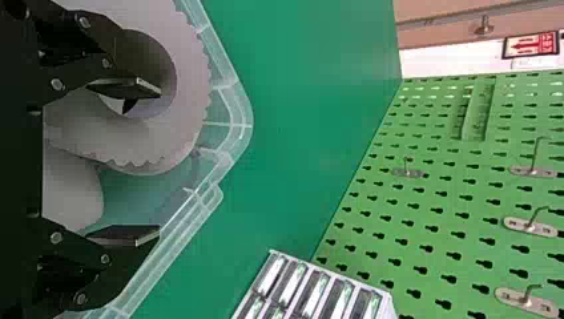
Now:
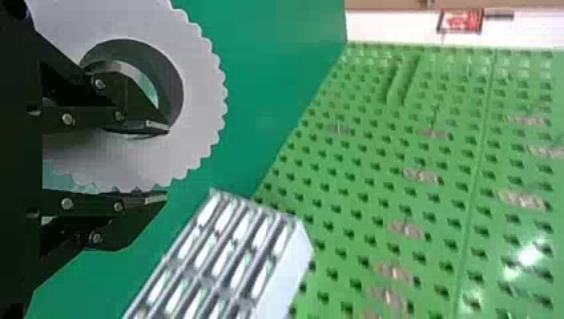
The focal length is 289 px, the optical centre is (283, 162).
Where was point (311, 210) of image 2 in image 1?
[389, 271]
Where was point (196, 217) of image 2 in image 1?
[256, 286]
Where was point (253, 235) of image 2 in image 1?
[331, 308]
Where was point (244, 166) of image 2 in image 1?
[305, 220]
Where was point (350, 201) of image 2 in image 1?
[438, 260]
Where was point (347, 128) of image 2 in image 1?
[419, 171]
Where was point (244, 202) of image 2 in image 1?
[311, 267]
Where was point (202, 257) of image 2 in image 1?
out of view
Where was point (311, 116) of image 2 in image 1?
[373, 158]
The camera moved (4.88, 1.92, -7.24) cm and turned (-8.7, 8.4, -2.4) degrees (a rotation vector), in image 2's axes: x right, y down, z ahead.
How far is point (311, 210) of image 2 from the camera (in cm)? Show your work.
Match in image 1: (389, 271)
Lens distortion: small
With the camera's turn undone = (389, 271) rotated by (8.7, -8.4, 2.4) degrees = (336, 223)
Shift in x = 336 - 311 = 25 px
Pixels from centre = 336 - 283 = 53 px
Depth = (focal length × move right - pixels from centre × move ahead) / shift = (289 × 4.88 - 53 × (-7.24)) / 25 = (1410.32 - (-383.72)) / 25 = 1794.04 / 25 = 71.8 cm
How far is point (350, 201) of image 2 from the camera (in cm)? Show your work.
Match in image 1: (438, 260)
Lens distortion: small
With the camera's turn undone = (438, 260) rotated by (8.7, -8.4, 2.4) degrees = (380, 214)
Shift in x = 380 - 350 = 30 px
Pixels from centre = 380 - 283 = 97 px
Depth = (focal length × move right - pixels from centre × move ahead) / shift = (289 × 4.88 - 97 × (-7.24)) / 30 = (1410.32 - (-702.28)) / 30 = 2112.6 / 30 = 70.4 cm
